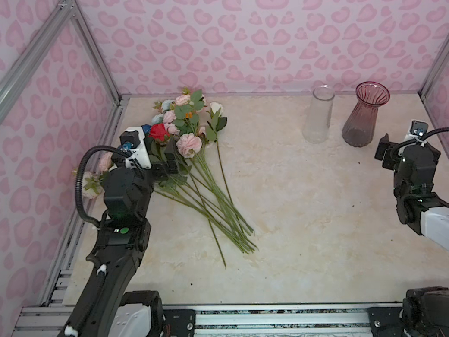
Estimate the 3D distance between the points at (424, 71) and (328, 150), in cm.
49.1
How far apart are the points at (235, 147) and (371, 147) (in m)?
0.453
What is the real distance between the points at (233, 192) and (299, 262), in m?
0.273
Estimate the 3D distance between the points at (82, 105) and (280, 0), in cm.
72.3
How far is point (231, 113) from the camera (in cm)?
117.6
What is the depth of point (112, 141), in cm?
112.8
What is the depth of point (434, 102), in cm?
122.7
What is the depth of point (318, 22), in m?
1.045
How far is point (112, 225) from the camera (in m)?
0.626
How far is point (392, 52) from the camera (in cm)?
113.0
